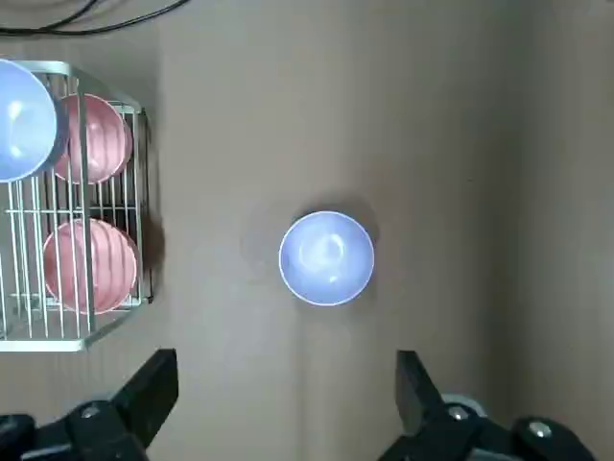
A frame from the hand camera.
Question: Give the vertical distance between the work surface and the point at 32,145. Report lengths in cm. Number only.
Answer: 14.8

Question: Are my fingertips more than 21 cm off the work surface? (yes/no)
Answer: yes

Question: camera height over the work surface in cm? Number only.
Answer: 58.3

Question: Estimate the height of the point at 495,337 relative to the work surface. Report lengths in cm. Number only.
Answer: 0.0

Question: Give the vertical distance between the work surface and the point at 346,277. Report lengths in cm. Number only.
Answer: 3.2

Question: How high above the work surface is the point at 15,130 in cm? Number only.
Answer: 14.7

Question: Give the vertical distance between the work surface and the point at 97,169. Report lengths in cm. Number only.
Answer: 4.2

